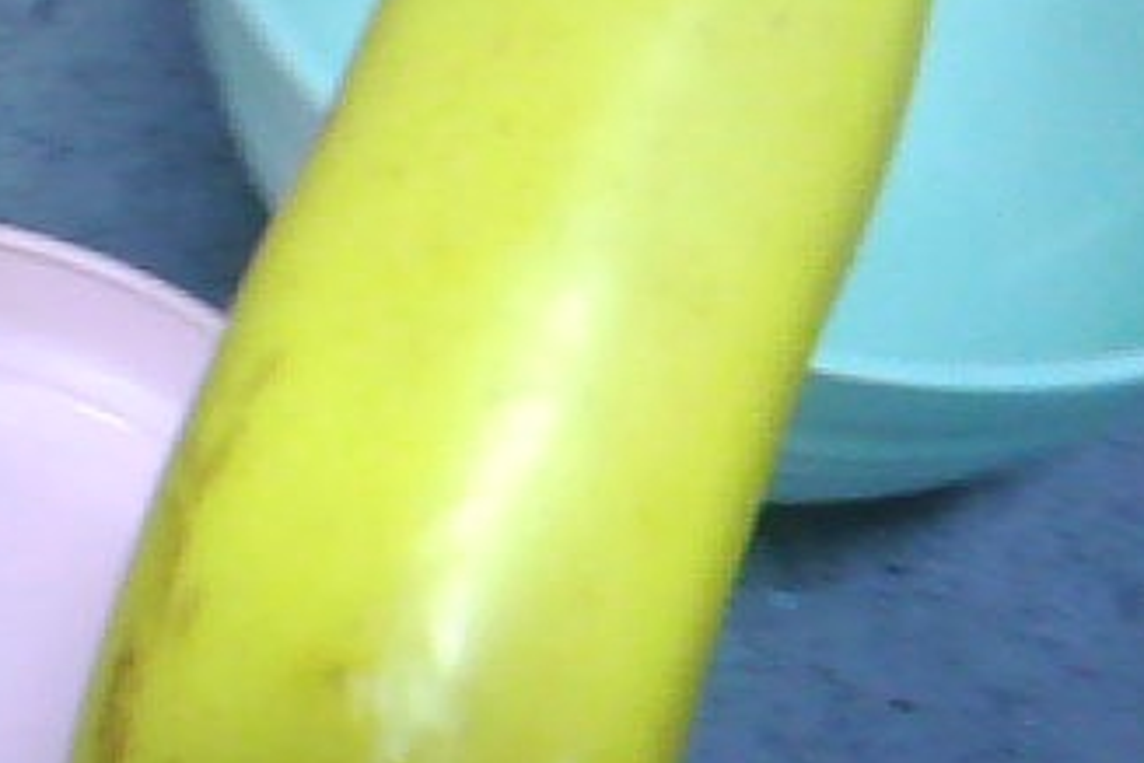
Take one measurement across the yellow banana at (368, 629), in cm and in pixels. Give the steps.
Physical span ≈ 3.7 cm
Edge pixels: (136, 570), (692, 712)
Apparent span = sqrt((692 - 136)^2 + (712 - 570)^2) = 574 px
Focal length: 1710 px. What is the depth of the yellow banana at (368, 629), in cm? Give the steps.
Distance = focal length * physical span / apparent span = 1710 * 3.7 / 574 = 11.0 cm
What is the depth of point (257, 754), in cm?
10.1
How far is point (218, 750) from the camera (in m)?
0.101
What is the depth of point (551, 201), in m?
0.110
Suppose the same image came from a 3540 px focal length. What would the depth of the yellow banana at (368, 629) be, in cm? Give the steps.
Distance = focal length * physical span / apparent span = 3540 * 3.7 / 574 = 22.8 cm
